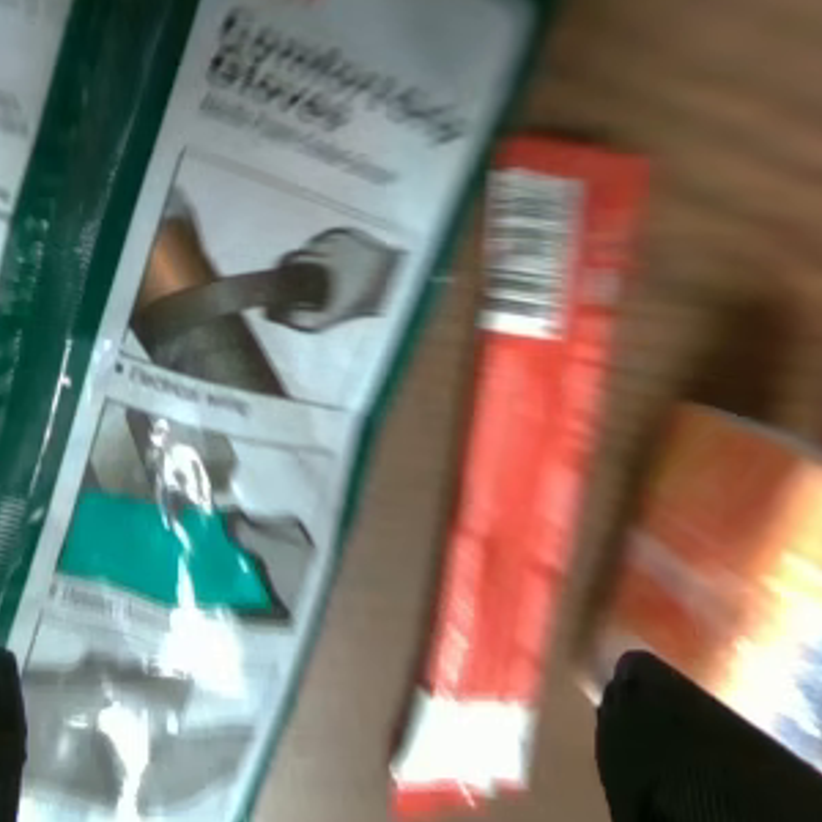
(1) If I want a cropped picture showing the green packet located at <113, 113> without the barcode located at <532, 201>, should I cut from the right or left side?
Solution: right
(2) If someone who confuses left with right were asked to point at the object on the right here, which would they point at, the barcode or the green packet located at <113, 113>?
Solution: the green packet
